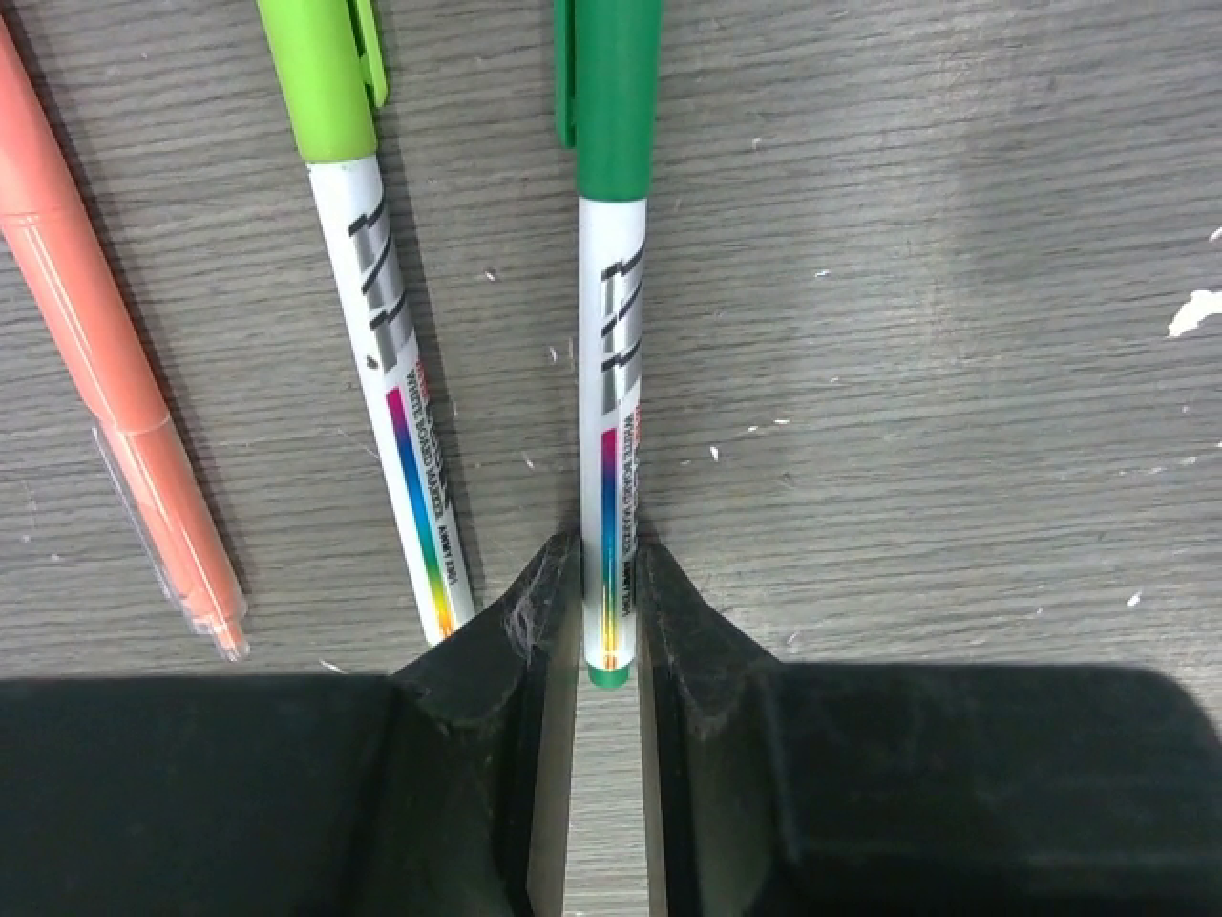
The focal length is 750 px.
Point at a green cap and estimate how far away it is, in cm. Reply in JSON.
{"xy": [325, 46], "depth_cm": 9.8}
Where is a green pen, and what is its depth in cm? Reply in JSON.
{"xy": [608, 39], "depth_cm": 9.3}
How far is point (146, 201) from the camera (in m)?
0.117
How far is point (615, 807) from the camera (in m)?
0.193
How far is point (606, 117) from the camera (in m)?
0.098
